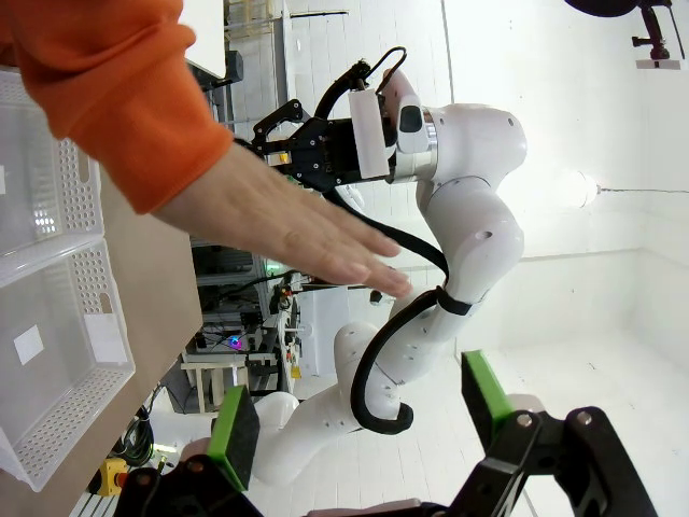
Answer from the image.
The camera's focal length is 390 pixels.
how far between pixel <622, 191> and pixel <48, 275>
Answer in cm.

approx 492.4 cm

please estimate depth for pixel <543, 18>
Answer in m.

Estimated at 3.112 m.

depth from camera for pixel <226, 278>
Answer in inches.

It's about 95.6 in away.

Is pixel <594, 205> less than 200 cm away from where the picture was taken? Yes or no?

no

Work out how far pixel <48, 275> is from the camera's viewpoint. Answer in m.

Depth: 0.467 m.

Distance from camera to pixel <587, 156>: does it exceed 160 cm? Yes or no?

yes

